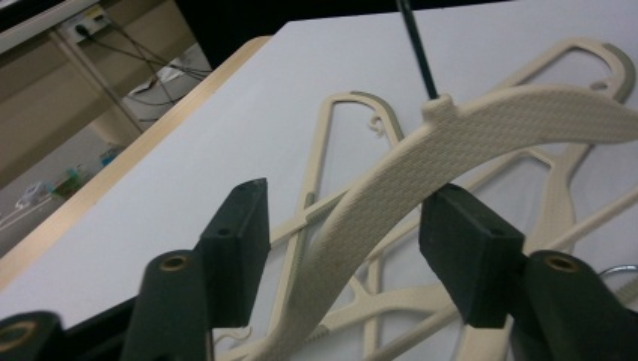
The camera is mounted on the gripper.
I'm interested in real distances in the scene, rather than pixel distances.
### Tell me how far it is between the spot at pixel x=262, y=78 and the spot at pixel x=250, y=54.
147 mm

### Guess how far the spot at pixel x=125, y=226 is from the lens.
305 mm

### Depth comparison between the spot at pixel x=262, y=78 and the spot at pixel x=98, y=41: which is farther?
the spot at pixel x=98, y=41

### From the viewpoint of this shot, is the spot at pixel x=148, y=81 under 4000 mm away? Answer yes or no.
yes

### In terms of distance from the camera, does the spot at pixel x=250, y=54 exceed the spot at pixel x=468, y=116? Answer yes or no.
yes

